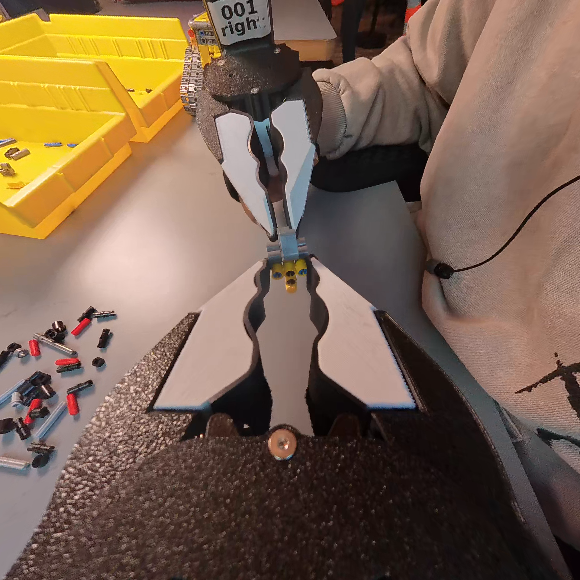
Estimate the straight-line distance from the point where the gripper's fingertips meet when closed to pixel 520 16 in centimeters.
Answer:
21.8

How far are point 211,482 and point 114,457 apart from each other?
2.4 centimetres

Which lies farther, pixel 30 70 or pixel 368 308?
pixel 30 70

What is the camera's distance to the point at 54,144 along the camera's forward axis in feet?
1.230

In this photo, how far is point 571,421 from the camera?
12.1cm

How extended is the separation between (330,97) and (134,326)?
11.99 inches

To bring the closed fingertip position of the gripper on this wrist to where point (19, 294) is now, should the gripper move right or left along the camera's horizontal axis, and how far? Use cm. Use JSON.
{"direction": "left", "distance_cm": 26.1}

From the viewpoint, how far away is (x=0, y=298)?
23.3 centimetres

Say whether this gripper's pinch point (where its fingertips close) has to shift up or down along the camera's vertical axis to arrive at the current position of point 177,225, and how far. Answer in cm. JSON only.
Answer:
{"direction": "up", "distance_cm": 6.1}

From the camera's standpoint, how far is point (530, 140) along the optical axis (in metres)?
0.151

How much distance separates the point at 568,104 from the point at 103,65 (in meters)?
0.447

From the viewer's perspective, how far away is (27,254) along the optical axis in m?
0.263

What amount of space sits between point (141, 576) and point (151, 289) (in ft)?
0.767

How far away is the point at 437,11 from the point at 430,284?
0.264 meters

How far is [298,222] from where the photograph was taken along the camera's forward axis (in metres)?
0.154

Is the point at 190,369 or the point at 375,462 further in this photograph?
the point at 190,369

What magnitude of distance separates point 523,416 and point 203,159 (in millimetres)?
437

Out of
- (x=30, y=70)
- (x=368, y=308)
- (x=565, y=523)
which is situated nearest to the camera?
(x=368, y=308)

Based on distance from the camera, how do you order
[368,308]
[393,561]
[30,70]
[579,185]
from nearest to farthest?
[393,561] < [368,308] < [579,185] < [30,70]

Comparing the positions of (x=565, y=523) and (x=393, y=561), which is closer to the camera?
(x=393, y=561)

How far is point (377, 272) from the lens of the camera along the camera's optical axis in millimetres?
244

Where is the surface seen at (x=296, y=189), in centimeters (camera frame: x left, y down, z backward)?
(-0.4, -6.4, -15.5)

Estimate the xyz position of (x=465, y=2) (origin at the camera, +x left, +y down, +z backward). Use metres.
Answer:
(-0.153, -0.251, -0.213)

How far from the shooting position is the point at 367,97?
0.266 m

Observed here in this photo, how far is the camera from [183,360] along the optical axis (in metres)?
0.076

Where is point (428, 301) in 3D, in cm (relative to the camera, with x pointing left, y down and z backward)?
(-12.0, 1.0, -21.0)

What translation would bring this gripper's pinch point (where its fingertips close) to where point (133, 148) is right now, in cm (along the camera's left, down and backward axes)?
(24.3, -20.6, -22.7)
